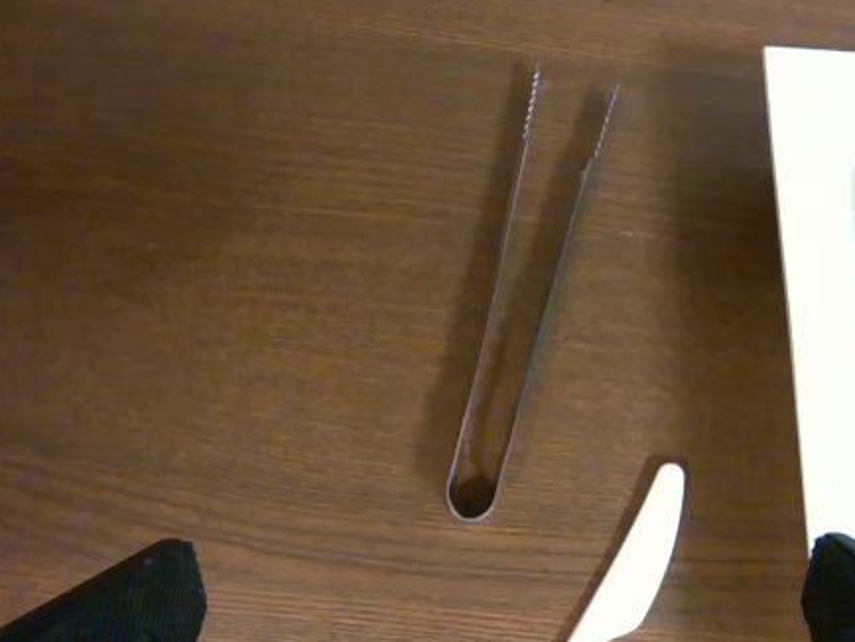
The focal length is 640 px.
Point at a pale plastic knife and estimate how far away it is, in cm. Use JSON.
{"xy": [613, 617], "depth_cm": 27.2}
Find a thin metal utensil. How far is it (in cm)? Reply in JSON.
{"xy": [469, 489], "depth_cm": 28.5}
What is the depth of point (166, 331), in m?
0.299
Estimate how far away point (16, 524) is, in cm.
27.4
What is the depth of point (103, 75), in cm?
33.4
